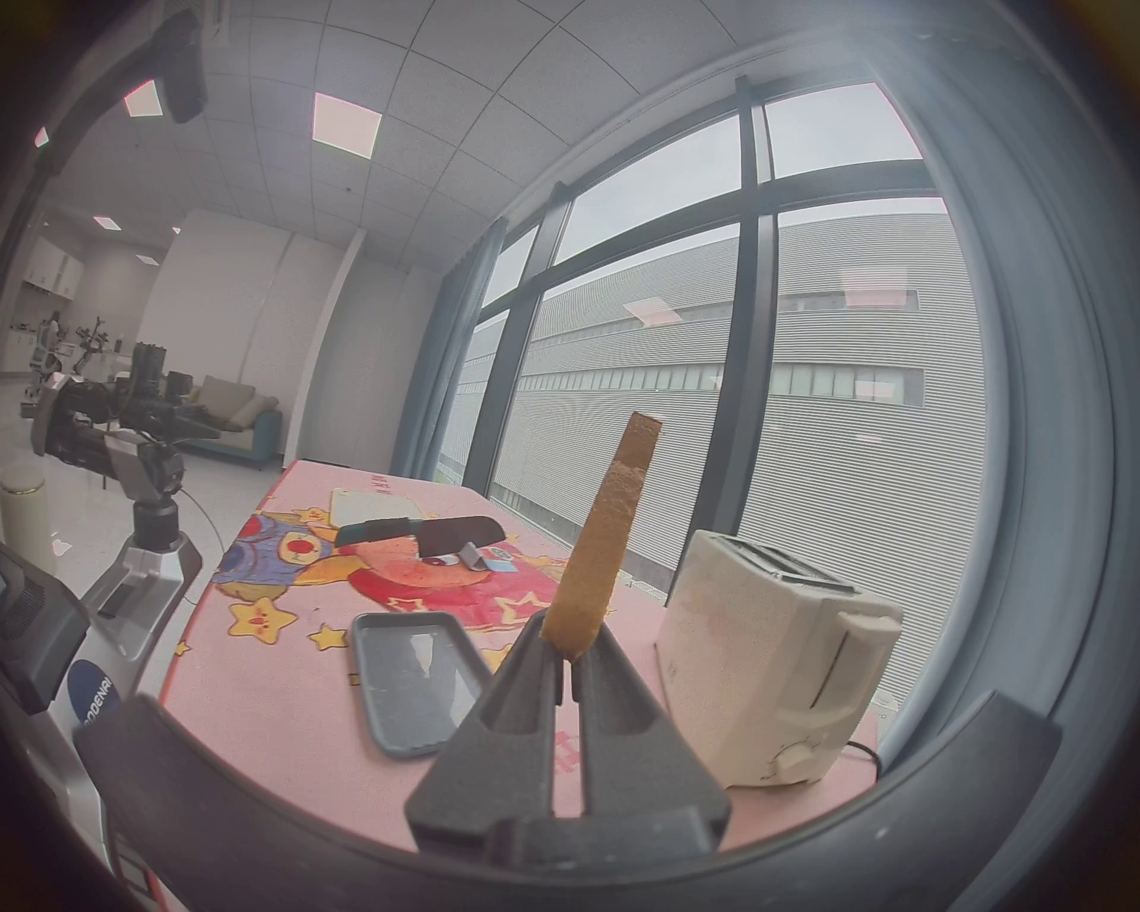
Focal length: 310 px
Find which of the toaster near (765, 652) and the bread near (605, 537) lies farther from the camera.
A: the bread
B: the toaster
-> B: the toaster
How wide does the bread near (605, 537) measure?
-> 1.2 centimetres
